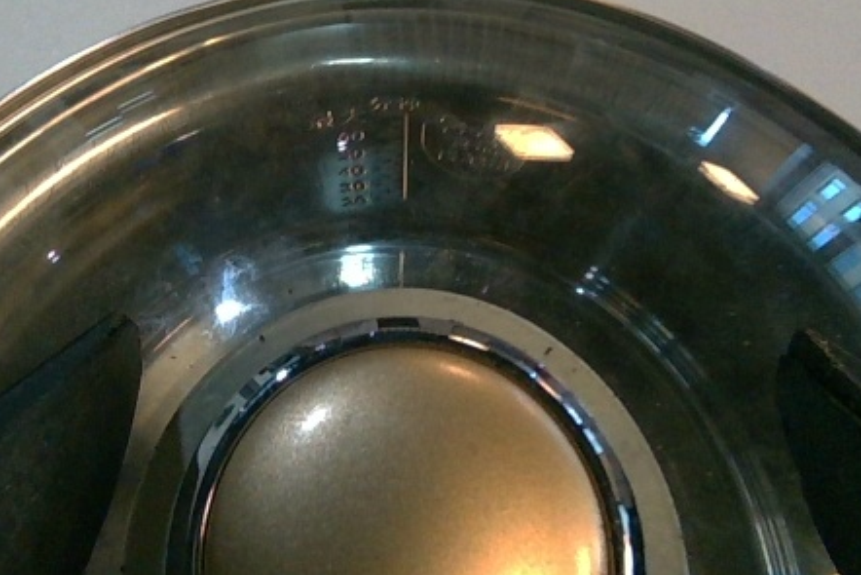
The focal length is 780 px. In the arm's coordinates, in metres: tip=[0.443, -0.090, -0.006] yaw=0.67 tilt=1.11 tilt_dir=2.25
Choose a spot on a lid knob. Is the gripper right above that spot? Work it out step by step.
Lid knob: pixel (408, 503)
Going straight down, the gripper lands at: (454, 347)
Error right in the image ≈ -0.007 m
Error up in the image ≈ -0.021 m
Image right, in the arm's axes = (cos(yaw), sin(yaw)) = (cos(0.67), sin(0.67)) = (0.784, 0.621)
Image up, in the arm's axes = (-sin(yaw), cos(yaw)) = (-0.621, 0.784)
Move = error right · image right + error up · image up = -0.007 · (0.784, 0.621) + (-0.021) · (-0.621, 0.784) = (0.008, -0.021) m
Target = tip + move = (0.443, -0.090) + (0.008, -0.021) = (0.451, -0.111) m
Length of the move = √(0.008² + (-0.021)²) = 0.022 m
Lined up (within 0.02 m)? 0.022 ≥ 0.02, so no
